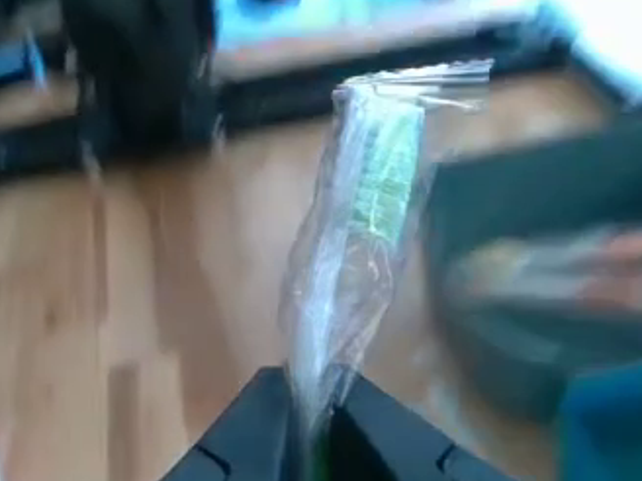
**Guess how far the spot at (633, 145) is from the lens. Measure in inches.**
15.5 inches

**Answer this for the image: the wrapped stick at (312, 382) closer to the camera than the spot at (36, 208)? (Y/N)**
Y

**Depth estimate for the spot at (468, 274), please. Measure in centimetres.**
37.7 centimetres

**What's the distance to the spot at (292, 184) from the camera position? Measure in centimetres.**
49.5 centimetres

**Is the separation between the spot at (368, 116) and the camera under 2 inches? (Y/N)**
N

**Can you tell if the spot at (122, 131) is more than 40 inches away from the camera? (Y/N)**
N

